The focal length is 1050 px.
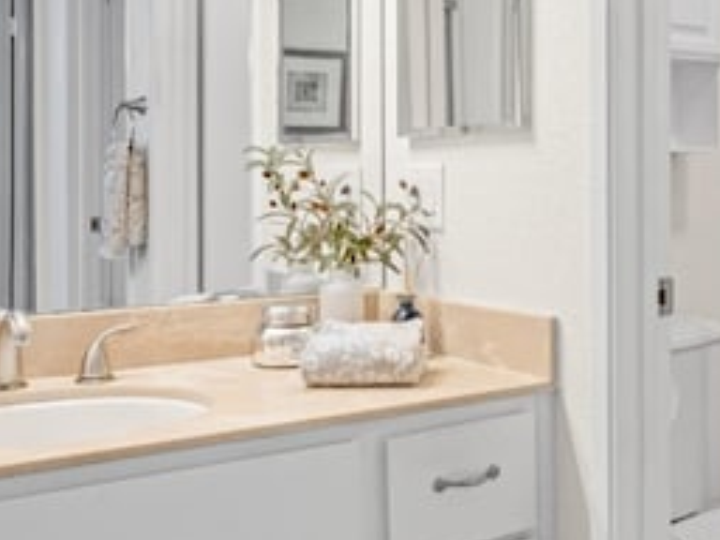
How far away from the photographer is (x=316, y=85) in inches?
86.4

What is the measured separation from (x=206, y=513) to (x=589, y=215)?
0.71 metres

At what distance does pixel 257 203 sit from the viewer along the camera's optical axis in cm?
216

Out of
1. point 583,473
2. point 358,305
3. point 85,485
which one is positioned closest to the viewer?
point 85,485

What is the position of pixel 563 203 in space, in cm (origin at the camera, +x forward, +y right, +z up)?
(173, 34, 11)

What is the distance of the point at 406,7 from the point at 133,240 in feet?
2.21

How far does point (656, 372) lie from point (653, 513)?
23 centimetres

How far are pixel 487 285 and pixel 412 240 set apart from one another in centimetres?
23

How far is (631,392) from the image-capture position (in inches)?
66.0

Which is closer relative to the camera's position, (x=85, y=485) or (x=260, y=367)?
(x=85, y=485)

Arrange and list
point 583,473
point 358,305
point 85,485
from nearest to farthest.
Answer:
1. point 85,485
2. point 583,473
3. point 358,305

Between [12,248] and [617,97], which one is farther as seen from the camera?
[12,248]

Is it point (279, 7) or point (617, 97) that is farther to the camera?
point (279, 7)

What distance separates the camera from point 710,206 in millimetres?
2650

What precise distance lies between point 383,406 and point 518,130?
0.55 metres

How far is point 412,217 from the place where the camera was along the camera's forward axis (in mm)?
2084

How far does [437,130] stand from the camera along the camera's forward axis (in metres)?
2.01

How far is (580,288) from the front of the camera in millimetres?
1701

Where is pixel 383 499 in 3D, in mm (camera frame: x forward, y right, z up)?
(1611, 41, -337)

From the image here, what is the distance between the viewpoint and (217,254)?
2.16 meters

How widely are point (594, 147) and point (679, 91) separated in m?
0.83

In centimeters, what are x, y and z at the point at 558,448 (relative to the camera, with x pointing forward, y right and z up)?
(178, 34, -30)

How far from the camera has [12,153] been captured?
194 centimetres
